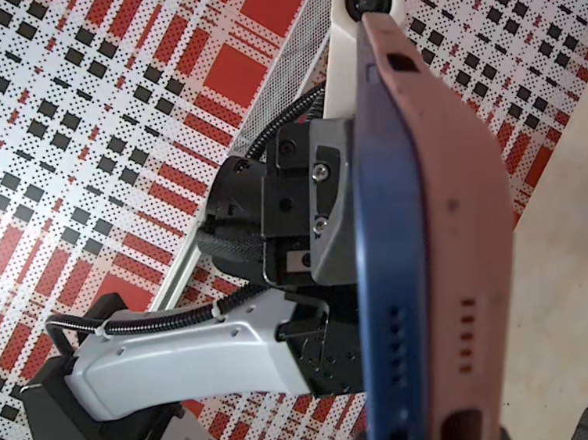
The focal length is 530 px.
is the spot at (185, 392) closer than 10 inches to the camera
No.
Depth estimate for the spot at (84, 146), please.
84.8 centimeters.
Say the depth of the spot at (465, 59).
Around 78.8 centimeters.
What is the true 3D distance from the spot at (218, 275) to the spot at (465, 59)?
My estimate is 49.6 centimeters.
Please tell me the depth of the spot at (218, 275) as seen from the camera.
Its depth is about 85.9 centimeters.
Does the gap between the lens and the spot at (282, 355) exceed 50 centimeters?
No.
